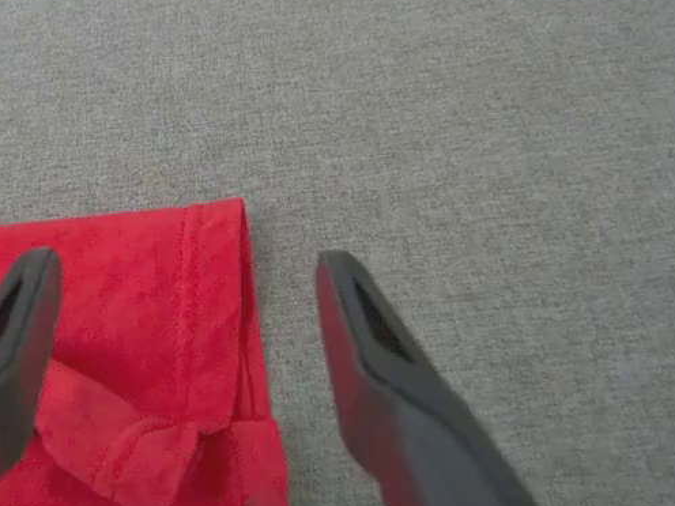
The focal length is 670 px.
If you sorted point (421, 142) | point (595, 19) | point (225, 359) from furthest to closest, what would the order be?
point (595, 19), point (421, 142), point (225, 359)

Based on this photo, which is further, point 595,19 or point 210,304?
point 595,19

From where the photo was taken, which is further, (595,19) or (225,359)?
(595,19)

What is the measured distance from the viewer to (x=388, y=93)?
9.51 inches

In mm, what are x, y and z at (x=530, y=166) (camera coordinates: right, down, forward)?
(58, -27, 224)

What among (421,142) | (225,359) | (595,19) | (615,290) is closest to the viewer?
(225,359)

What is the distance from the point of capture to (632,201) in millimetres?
218

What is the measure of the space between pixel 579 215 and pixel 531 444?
7.0cm

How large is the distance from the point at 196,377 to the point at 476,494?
11.5cm

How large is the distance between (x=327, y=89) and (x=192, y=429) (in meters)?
0.132

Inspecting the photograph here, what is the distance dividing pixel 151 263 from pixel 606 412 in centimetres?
12.2

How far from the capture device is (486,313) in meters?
0.197

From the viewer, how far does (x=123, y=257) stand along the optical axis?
0.620 ft

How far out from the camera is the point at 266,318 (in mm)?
194

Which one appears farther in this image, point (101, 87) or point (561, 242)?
point (101, 87)

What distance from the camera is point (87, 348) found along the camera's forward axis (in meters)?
0.176

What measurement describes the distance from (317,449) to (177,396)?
0.038 meters

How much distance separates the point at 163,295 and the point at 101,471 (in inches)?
1.94

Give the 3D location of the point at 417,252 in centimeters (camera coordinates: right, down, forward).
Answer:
(2.2, -0.1, 20.6)

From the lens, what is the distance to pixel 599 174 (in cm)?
22.3

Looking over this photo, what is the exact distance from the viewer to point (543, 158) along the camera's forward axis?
226 mm

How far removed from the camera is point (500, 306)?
198 mm

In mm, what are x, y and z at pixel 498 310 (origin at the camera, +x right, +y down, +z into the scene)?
(42, 15, 197)
